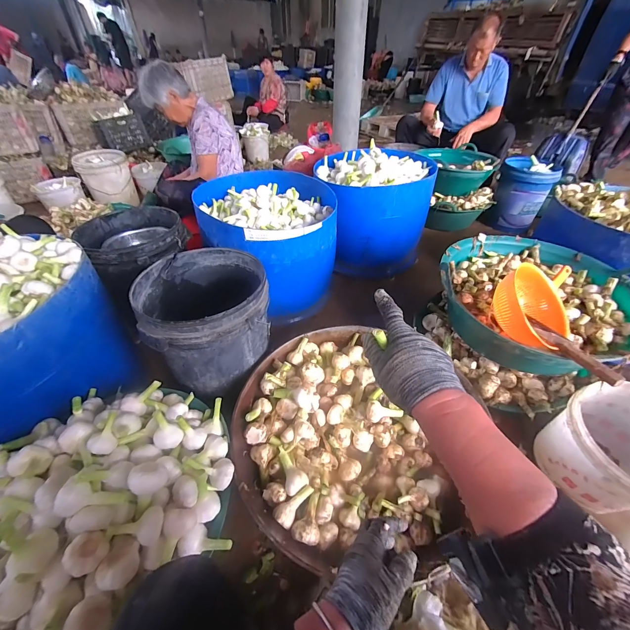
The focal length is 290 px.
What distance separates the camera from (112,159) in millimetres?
2096

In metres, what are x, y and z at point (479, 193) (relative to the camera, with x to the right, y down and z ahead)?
(1.034, -0.764, 1.845)

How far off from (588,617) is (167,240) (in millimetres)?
1195

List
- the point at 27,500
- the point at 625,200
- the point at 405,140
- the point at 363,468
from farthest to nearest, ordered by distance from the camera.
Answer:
the point at 405,140, the point at 625,200, the point at 363,468, the point at 27,500

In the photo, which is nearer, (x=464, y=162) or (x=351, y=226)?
(x=351, y=226)

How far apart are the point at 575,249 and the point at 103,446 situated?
1477 mm

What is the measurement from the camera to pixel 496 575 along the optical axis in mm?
235

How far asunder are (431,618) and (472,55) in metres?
2.765

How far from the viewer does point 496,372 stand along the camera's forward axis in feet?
2.831

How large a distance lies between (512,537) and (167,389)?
84.5 centimetres

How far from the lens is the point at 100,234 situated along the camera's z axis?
116.7 centimetres

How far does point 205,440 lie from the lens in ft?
2.245

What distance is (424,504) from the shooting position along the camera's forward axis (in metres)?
0.659

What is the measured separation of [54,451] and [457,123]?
2.852m

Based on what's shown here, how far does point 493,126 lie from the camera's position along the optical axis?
2.070m

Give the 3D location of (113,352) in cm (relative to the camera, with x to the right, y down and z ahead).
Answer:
(-63.2, 11.7, 92.6)

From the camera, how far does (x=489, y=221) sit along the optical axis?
6.486 feet

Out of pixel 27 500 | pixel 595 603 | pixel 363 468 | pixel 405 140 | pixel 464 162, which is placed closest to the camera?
pixel 595 603

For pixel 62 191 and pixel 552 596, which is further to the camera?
pixel 62 191

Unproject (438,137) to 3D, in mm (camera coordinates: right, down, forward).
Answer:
(879, -1258, 2090)

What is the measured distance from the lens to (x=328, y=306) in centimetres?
143.2

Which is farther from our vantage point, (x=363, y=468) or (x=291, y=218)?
(x=291, y=218)

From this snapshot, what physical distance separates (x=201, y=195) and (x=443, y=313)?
3.720ft
